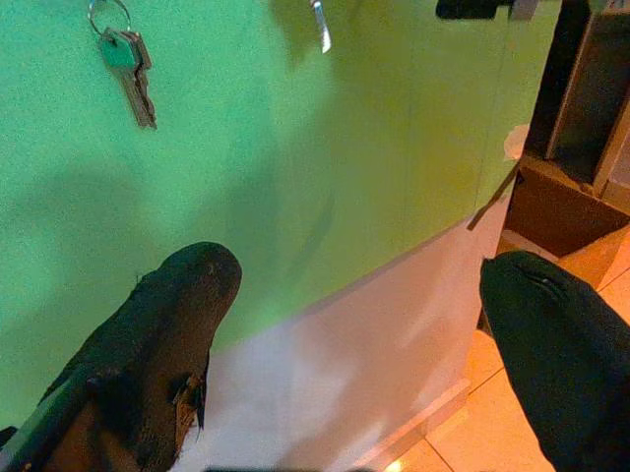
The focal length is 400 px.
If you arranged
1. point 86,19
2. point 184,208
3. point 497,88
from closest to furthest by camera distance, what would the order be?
point 86,19 < point 184,208 < point 497,88

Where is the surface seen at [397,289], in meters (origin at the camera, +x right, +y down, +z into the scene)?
(0.096, 0.067, 0.489)

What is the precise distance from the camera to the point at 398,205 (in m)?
0.395

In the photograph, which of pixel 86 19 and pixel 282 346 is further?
pixel 282 346

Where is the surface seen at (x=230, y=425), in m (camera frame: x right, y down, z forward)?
(-0.097, 0.211, 0.442)

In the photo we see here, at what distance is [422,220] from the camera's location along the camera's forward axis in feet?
1.430

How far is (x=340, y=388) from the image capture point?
0.549m

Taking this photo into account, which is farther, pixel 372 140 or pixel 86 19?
pixel 372 140

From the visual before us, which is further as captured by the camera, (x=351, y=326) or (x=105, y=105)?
(x=351, y=326)

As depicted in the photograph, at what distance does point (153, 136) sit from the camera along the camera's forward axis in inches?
9.15

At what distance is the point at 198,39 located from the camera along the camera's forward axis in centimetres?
22.0

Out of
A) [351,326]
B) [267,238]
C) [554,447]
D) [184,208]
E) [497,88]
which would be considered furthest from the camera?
[351,326]

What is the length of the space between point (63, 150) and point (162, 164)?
0.052m

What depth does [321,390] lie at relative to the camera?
0.522m

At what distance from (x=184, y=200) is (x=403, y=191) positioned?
0.212m

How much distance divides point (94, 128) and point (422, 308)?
1.529ft

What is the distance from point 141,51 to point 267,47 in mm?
76

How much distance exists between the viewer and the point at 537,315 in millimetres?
78

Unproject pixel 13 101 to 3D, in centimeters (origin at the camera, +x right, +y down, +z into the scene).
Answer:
(-14.5, -6.3, 18.9)

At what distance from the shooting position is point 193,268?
0.272 feet

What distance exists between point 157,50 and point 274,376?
0.343 m

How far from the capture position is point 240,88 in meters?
0.247

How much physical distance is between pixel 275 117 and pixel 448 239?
0.303 meters
